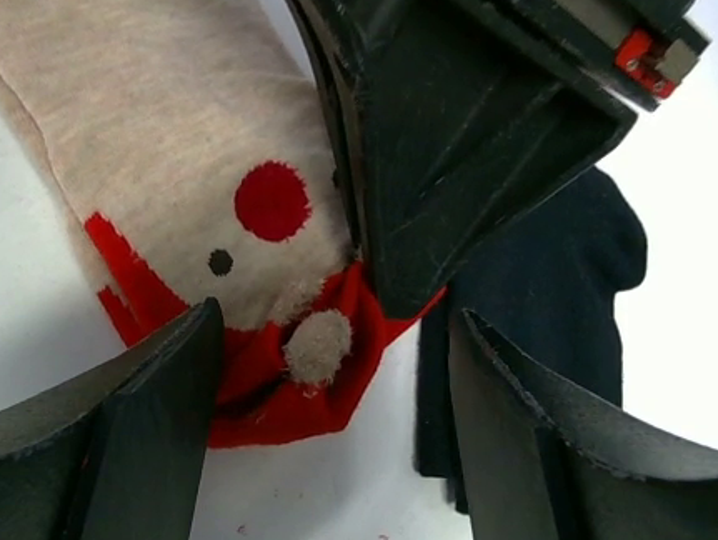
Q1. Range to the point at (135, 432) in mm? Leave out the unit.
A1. 95

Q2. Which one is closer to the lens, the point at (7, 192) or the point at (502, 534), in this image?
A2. point at (502, 534)

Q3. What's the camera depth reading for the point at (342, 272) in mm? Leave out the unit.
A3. 177

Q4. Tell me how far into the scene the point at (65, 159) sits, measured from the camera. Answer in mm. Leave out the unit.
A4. 147

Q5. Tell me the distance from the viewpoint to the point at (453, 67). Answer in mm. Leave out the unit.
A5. 120

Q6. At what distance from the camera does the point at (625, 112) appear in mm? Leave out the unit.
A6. 133

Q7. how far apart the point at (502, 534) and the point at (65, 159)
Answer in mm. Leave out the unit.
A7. 120

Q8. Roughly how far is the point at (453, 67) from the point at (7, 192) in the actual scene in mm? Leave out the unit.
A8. 100

